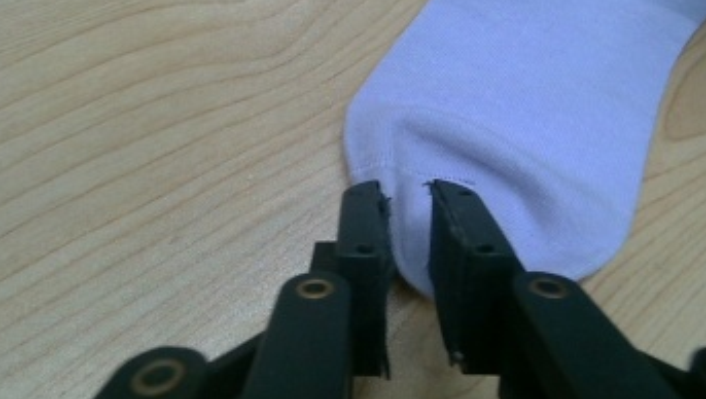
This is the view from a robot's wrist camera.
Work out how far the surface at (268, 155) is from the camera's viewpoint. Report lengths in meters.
~0.120 m
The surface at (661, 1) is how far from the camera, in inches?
~6.2 in
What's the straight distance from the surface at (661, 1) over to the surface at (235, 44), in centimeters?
~15.1 cm
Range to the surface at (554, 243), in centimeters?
~9.9 cm
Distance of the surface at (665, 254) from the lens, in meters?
~0.120 m
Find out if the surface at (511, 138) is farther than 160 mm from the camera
no
